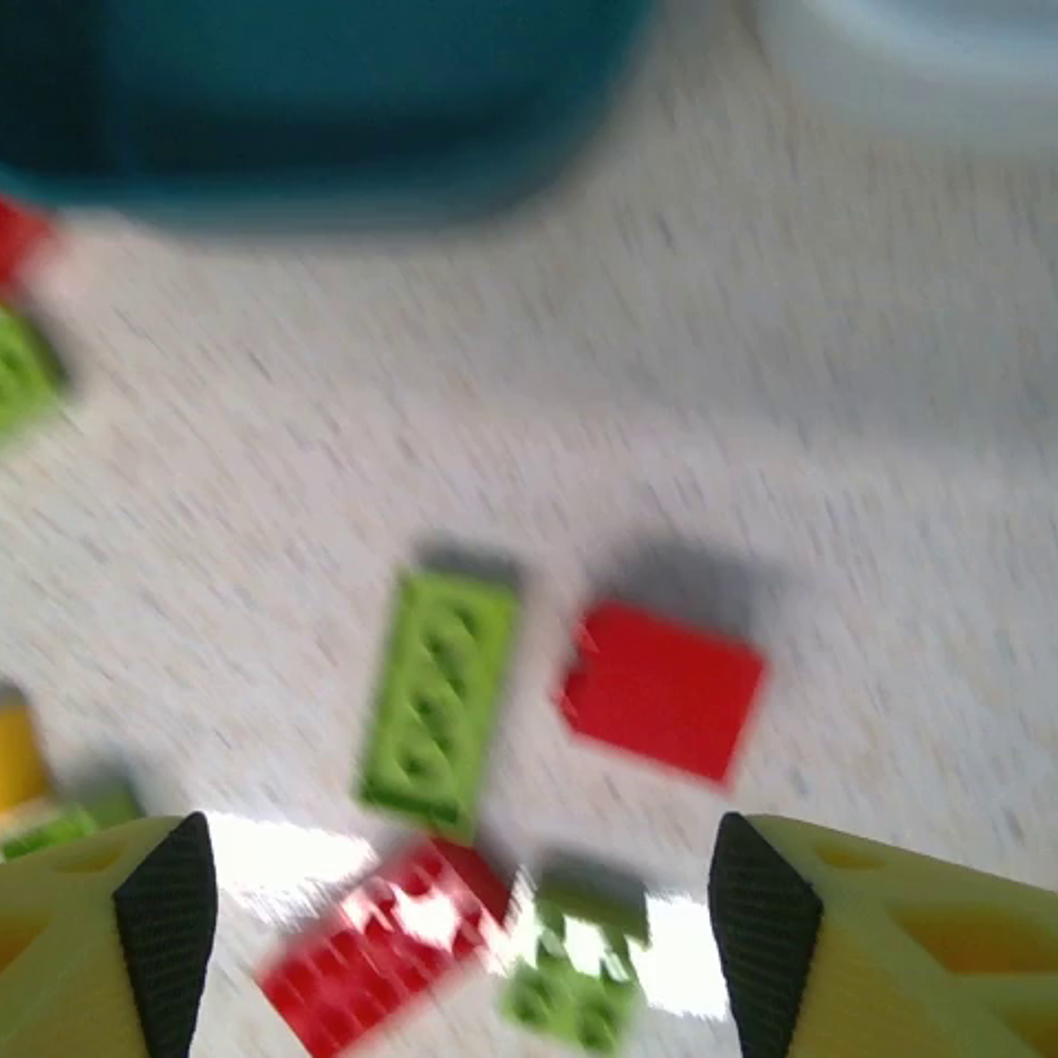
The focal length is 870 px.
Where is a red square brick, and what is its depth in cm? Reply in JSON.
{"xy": [662, 688], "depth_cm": 19.2}
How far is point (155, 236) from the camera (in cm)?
24.6
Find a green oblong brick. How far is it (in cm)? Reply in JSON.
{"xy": [441, 695], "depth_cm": 22.4}
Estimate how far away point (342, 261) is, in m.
0.235
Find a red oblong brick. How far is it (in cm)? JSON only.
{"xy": [391, 953], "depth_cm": 21.9}
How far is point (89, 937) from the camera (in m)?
0.065
